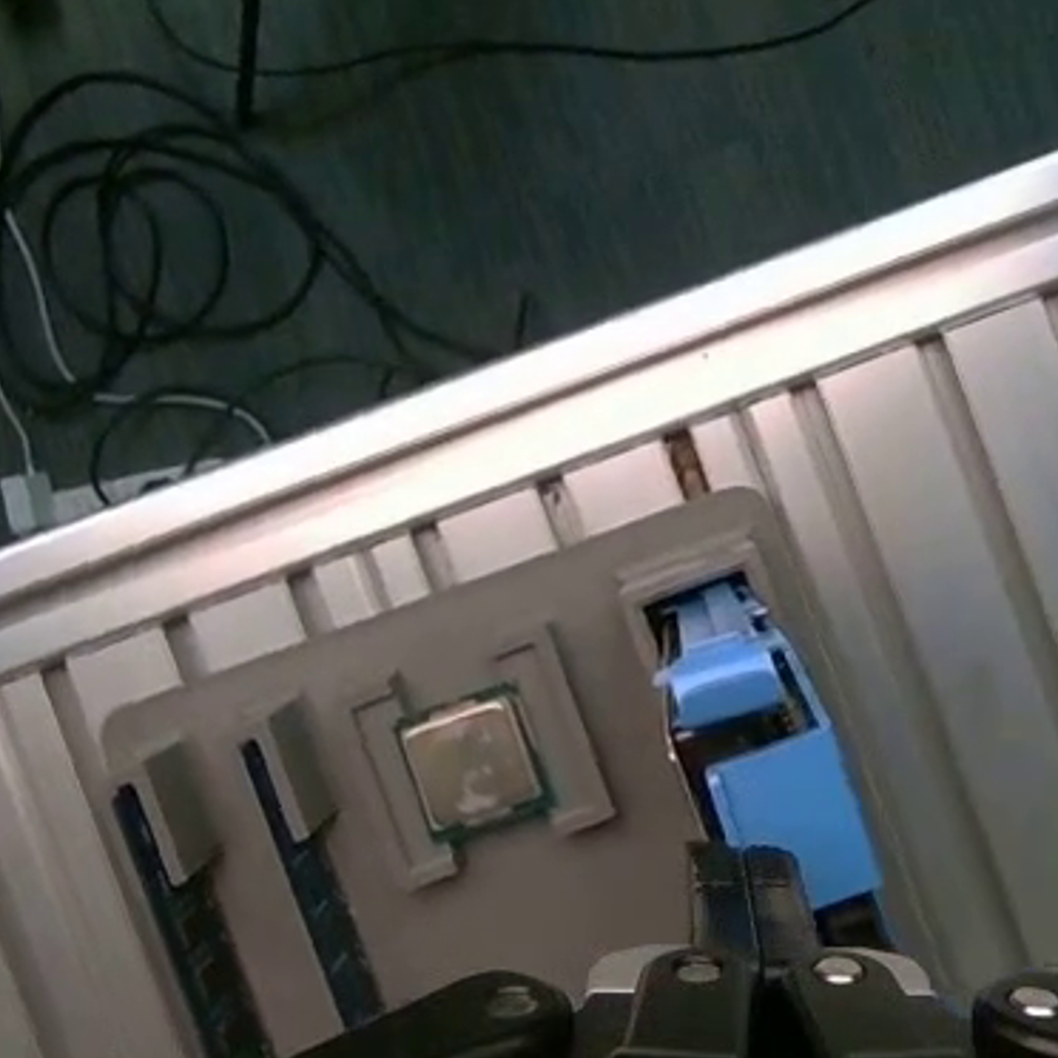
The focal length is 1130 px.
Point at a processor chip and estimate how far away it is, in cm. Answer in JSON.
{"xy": [473, 769], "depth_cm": 31.3}
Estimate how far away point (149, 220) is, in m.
1.18
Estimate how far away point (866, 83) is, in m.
1.16
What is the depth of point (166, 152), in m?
1.18
